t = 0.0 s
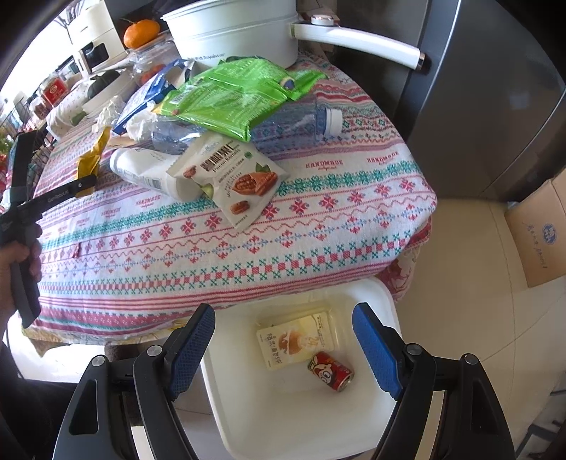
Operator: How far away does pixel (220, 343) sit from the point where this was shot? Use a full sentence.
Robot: The distance between the lens and pixel (220, 343) is 253 millimetres.
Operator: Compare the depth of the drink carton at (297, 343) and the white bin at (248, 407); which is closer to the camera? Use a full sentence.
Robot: Looking at the drink carton at (297, 343) and the white bin at (248, 407), what sits nearer the lens is the white bin.
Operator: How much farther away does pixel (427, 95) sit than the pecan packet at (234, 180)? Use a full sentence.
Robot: The additional distance from the camera to pixel (427, 95), beyond the pecan packet at (234, 180), is 42 millimetres.
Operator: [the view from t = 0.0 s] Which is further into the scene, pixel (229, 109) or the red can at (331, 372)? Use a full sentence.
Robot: Depth comparison of pixel (229, 109) and the red can at (331, 372): the farther is the red can at (331, 372).
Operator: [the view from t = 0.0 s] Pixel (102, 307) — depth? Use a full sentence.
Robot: The z-distance from the camera to pixel (102, 307) is 183 millimetres.
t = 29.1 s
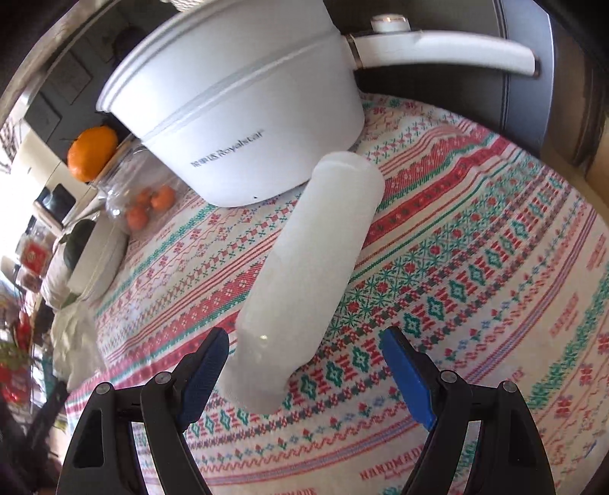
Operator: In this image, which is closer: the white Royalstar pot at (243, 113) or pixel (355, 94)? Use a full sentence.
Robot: Depth-wise, of the white Royalstar pot at (243, 113) and pixel (355, 94), the nearer is the white Royalstar pot at (243, 113).
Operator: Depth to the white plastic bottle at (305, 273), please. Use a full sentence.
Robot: The white plastic bottle at (305, 273) lies at roughly 123 millimetres from the camera.
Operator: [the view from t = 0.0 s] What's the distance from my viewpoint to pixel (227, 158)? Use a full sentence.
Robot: Looking through the camera, pixel (227, 158) is about 176 millimetres away.
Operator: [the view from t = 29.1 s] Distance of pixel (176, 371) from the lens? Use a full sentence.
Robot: The photo places pixel (176, 371) at a depth of 75 millimetres.
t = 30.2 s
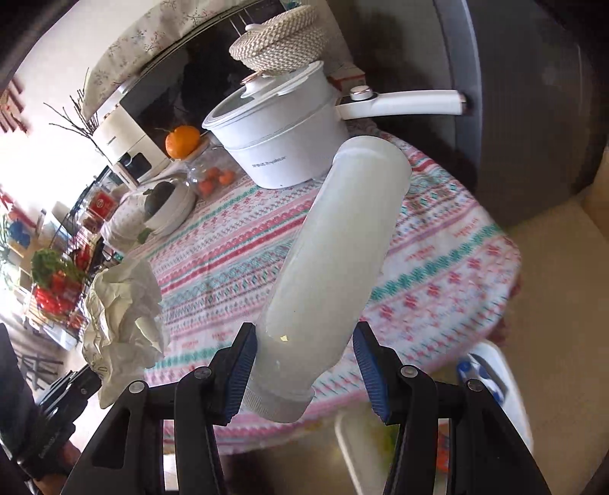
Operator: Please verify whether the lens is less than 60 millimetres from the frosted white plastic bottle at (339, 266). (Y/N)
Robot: N.
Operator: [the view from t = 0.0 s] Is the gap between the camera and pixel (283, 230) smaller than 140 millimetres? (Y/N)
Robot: N.
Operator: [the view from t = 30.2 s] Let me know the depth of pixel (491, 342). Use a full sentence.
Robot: Seen from the camera, pixel (491, 342) lies at a depth of 207 millimetres.
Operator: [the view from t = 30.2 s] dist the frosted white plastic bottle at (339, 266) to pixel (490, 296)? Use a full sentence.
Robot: Pixel (490, 296) lies at a distance from the frosted white plastic bottle at (339, 266) of about 196 millimetres.
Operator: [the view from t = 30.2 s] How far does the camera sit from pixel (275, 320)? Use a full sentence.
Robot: Pixel (275, 320) is at a depth of 104 millimetres.
